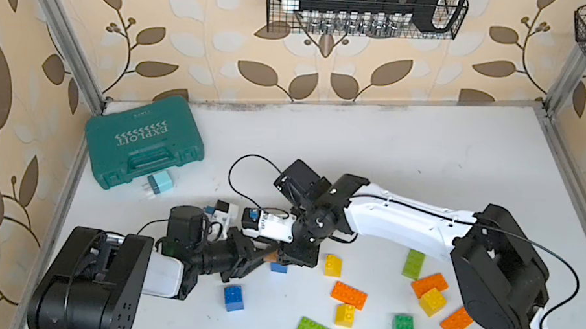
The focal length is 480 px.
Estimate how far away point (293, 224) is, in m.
0.834
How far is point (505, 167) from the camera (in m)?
1.109
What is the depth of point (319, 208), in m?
0.703
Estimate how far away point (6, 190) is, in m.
0.891
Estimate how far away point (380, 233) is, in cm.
64.7
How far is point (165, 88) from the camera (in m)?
1.235
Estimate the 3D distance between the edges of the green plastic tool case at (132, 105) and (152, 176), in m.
0.190
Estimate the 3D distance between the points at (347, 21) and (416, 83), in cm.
38.6
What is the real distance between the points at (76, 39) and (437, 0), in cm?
80.3
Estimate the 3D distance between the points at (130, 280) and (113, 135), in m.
0.656
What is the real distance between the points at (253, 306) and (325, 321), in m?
0.141
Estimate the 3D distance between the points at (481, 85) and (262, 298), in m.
0.768
